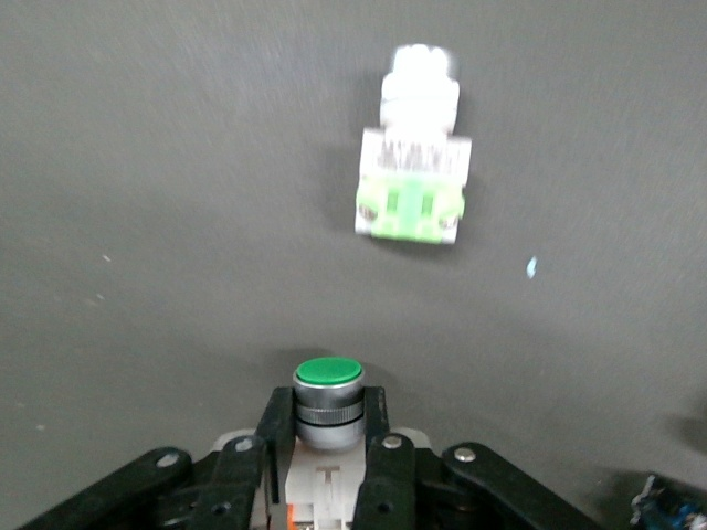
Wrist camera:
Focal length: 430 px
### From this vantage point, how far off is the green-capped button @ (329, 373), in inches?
6.2 in

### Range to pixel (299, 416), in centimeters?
15.5 cm

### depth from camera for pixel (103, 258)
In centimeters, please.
18.2 cm

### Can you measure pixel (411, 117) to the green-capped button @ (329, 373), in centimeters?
9.5 cm

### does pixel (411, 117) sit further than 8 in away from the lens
no

